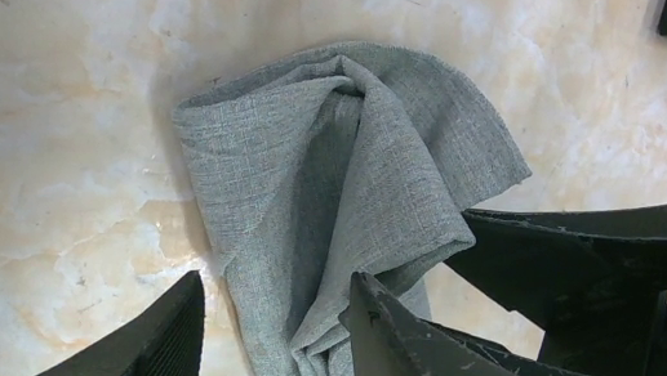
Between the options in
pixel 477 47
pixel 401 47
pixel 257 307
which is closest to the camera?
pixel 257 307

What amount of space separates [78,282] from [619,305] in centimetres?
19.5

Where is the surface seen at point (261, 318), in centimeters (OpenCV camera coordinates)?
(-3.0, 5.4, 22.7)

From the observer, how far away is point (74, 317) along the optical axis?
0.648 feet

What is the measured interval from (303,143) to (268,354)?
0.309ft

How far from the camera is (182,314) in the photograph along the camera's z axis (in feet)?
0.355

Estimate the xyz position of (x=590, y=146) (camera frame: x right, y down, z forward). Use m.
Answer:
(0.152, -0.024, 0.349)

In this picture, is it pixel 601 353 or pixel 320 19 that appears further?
pixel 320 19

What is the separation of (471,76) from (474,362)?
0.212m

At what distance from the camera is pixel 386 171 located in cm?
20.2

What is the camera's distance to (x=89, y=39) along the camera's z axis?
0.586 feet

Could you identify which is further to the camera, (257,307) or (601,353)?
(257,307)

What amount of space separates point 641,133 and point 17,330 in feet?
1.222

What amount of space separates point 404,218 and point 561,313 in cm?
7.9

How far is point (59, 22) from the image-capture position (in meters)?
0.173

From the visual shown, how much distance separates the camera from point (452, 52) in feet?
0.884

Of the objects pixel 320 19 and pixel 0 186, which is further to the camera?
pixel 320 19

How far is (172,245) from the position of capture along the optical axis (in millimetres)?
213

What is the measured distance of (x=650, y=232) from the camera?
18.4 cm

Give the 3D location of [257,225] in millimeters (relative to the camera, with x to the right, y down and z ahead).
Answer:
(-29, 14, 205)

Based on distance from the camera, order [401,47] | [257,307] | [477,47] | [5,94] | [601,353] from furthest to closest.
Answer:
[477,47] → [401,47] → [257,307] → [601,353] → [5,94]

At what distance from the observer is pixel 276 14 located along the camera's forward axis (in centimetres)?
21.5

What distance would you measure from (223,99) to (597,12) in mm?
225
